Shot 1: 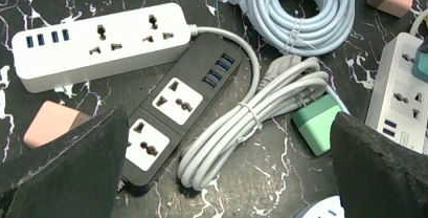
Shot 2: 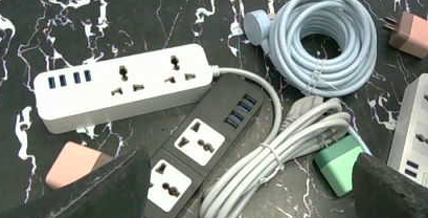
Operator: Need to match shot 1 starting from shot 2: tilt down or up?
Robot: down
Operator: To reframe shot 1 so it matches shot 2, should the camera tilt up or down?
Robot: up
